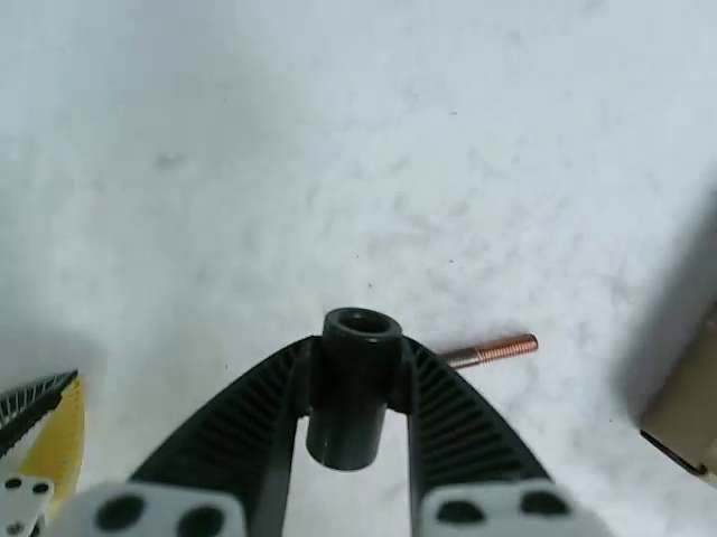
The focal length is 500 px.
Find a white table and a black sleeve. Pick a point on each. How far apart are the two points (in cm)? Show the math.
White table: at (223, 133), depth ≈ 24.9 cm
Black sleeve: at (355, 403), depth ≈ 12.3 cm
Gap in the image plane ≈ 12.0 cm
Depth gap = 24.9 - 12.3 = 12.6 cm
Straight-line distance = √(gap in the image plane² + depth gap²) = √(12.0² + 12.6²) = 17.4 cm
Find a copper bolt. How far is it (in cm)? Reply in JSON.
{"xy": [491, 351], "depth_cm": 24.0}
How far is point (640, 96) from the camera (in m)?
0.231
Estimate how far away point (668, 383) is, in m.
0.236
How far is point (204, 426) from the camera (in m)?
0.094
